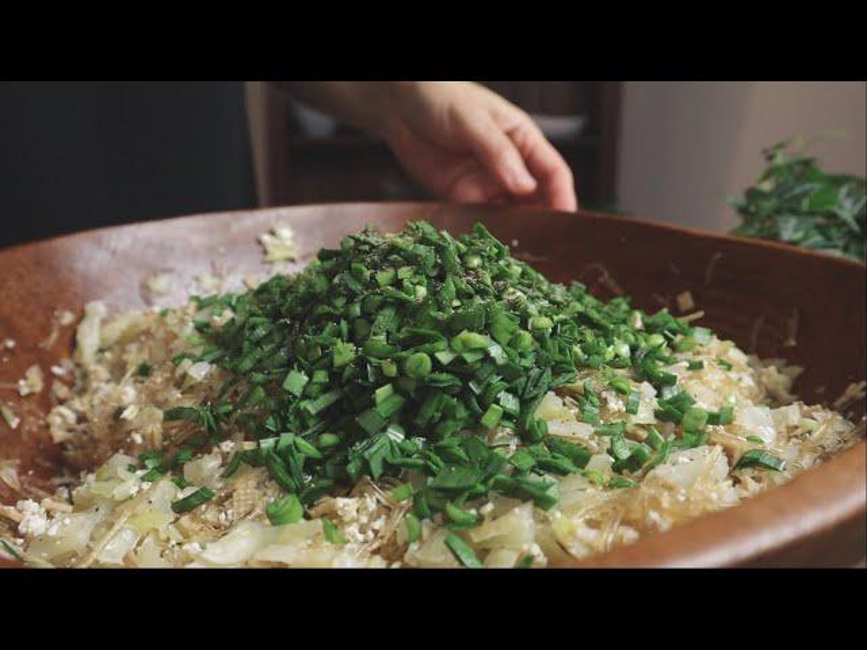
<question>Tell me whether the surface at 18,409 is closer to the camera than the pile of chopped green onion.</question>
<answer>No.</answer>
<question>Estimate depth: the surface at 378,295. In mm, please. Tell me briefly.</question>
<answer>About 521 mm.</answer>
<question>Give the depth of the surface at 297,480 relative to the camera. In mm, please. Tell me briefly.</question>
<answer>490 mm, roughly.</answer>
<question>Straight-line distance, the surface at 378,295 to the pile of chopped green onion at 432,374 in mm? Answer in a sentence.</question>
<answer>I get 49 mm.</answer>
<question>Roughly how far is the surface at 676,298 from the surface at 297,480 in the actual scene in mm? Tell me briefly.</question>
<answer>Best guess: 239 mm.</answer>
<question>please estimate depth for the surface at 676,298
In mm, please. Tell me briefly.</question>
<answer>630 mm, roughly.</answer>
